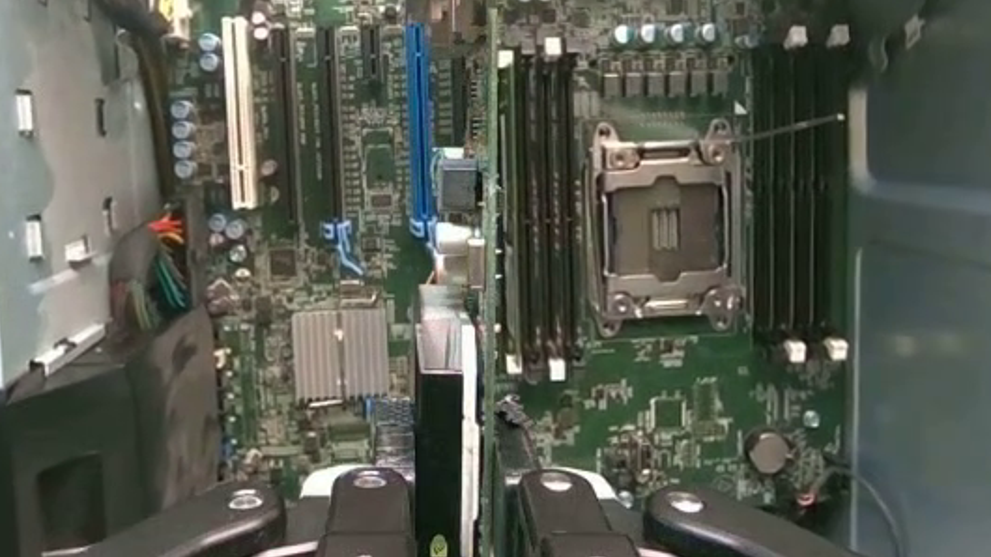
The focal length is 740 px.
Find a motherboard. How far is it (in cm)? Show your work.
Pixel: (668, 73)
Edges: (201, 205), (842, 188)
Size in the image = √((842 − 201)² + (205 − 188)²) = 641 px
Actual size ≈ 30.7 cm
Distance from the camera = focal length × actual size ÷ size in the image = 740 × 30.7 ÷ 641 = 35.4 cm
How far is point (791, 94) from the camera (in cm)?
34.9
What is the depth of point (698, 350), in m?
0.359
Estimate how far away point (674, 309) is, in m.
0.352
